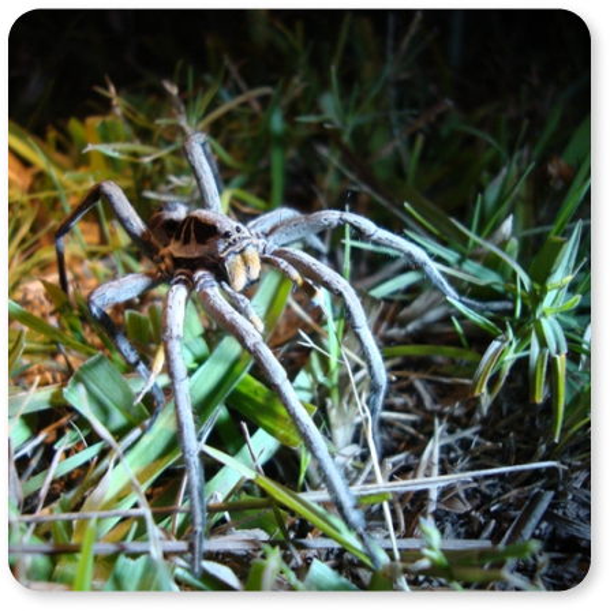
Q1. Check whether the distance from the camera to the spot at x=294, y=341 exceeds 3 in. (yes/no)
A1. Yes.

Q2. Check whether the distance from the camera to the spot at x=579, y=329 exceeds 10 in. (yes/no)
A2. No.

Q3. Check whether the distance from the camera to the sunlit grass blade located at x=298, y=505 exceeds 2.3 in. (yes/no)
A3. Yes.

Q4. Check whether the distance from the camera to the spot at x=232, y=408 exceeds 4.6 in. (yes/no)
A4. Yes.

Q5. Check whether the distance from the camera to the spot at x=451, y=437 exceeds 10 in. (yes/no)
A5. No.

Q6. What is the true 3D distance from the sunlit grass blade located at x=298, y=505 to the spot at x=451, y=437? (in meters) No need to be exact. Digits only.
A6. 0.03

